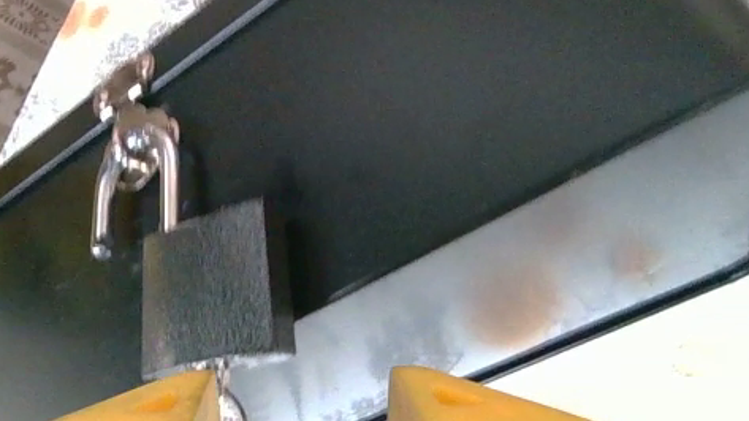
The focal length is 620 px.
Q: how far forward must the claw go to be level with the dark padlock near (x=216, y=268)
In cm, please. A rough figure will do. Don't use digits.
A: three centimetres
Q: Which direction, left or right, aligns the end effector with the dark padlock near (x=216, y=268)?
A: left
